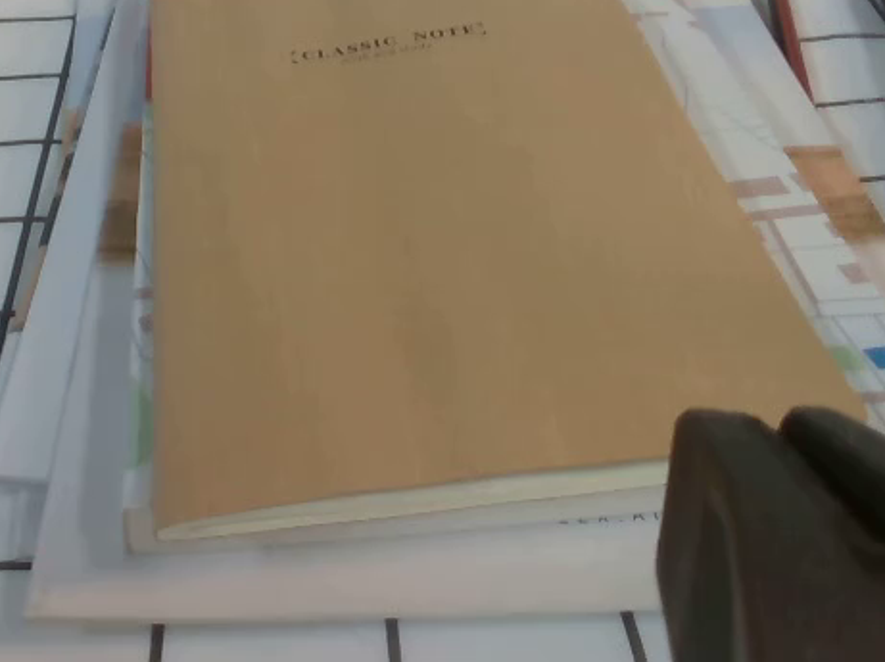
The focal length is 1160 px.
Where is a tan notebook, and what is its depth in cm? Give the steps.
Location: (459, 217)
Endpoints: (154, 241), (750, 219)
Span in the image = √((750 - 154)² + (241 - 219)²) = 596 px
Physical span ≈ 14.2 cm
Depth = focal length · physical span / span in the image = 1160 · 14.2 / 596 = 27.6 cm
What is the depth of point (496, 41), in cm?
33.7
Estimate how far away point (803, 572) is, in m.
0.083
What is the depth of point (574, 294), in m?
0.259
